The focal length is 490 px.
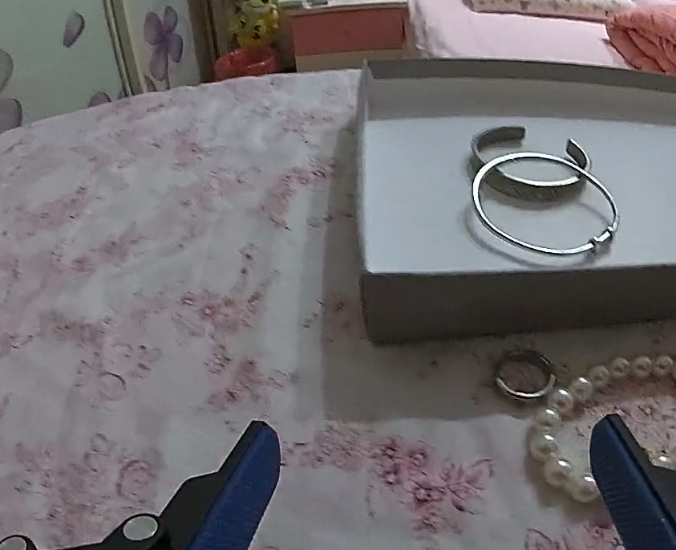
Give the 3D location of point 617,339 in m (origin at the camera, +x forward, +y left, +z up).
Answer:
(0.168, -0.107, -0.025)

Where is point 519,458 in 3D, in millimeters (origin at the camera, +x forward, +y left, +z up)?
(141, -56, -58)

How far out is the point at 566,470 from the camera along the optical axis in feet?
0.423

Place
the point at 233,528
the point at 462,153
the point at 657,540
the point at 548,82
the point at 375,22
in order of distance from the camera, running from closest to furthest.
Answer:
the point at 657,540, the point at 233,528, the point at 462,153, the point at 548,82, the point at 375,22

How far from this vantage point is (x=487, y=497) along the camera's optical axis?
0.133m

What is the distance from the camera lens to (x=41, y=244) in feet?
0.848

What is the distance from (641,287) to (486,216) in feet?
0.293

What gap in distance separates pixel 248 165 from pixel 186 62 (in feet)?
6.024

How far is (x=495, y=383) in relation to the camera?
163 millimetres

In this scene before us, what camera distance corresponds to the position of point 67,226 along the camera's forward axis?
0.878ft

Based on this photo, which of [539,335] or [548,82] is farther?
[548,82]

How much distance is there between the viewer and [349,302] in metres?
0.198

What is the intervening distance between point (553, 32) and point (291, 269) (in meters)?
1.564

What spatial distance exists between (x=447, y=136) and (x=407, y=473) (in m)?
0.209

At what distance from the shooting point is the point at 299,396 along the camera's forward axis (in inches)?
6.63

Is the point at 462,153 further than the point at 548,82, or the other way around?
the point at 548,82

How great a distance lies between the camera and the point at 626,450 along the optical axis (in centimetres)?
8.4
